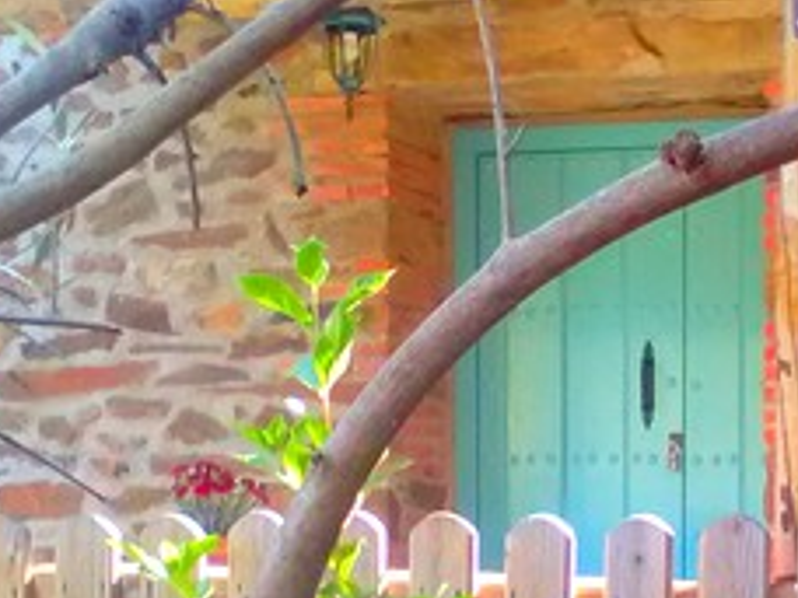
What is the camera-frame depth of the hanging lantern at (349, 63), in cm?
589.5
